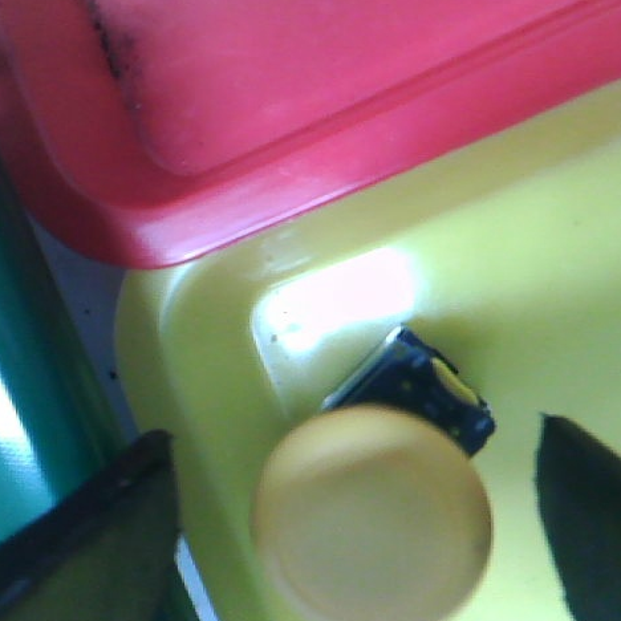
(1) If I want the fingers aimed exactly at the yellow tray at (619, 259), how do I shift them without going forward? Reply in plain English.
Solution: 66mm right and 22mm up to line up with the yellow tray.
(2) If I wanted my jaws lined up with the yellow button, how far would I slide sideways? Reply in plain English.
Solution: 2mm right, more or less.
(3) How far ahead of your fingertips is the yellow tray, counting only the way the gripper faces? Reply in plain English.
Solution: About 58mm along the axis.
